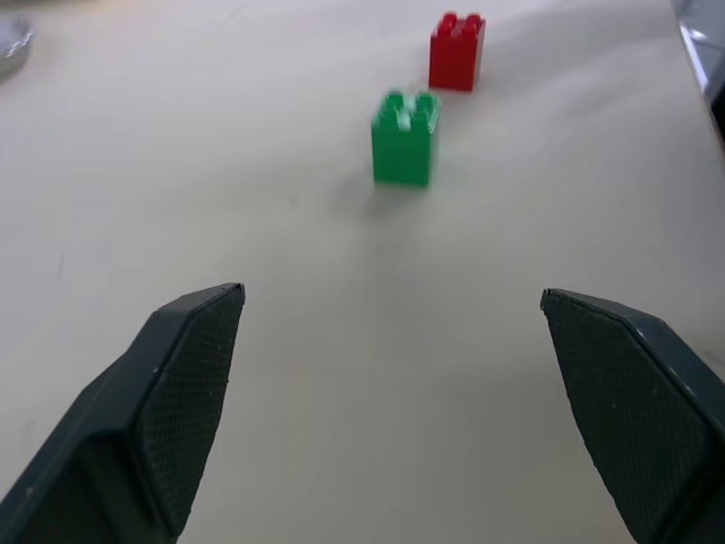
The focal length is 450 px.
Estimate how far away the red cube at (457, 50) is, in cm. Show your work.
True span ~ 3.3 cm
Edge pixels: (430, 48), (480, 53)
Span in the image = sqrt((480 - 430)**2 + (53 - 48)**2) = 50 px
Distance from the camera = focal length * true span / span in the image = 450 * 3.3 / 50 = 29.7 cm
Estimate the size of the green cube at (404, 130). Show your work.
True span ~ 5.1 cm
Edge pixels: (400, 182), (408, 94)
Span in the image = sqrt((408 - 400)**2 + (182 - 94)**2) = 88 px
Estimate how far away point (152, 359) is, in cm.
6.5
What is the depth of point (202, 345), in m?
0.076
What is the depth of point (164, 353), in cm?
6.6
